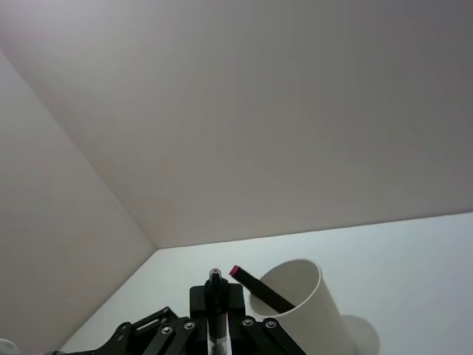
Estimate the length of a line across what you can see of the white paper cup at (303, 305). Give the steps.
Actual size ≈ 12.1 cm
Edge pixels: (265, 275), (353, 344)
Apparent size = √((353 - 265)² + (344 - 275)²) = 112 px
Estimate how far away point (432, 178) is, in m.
0.442
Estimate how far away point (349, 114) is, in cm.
45.6
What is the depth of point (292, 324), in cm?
31.7
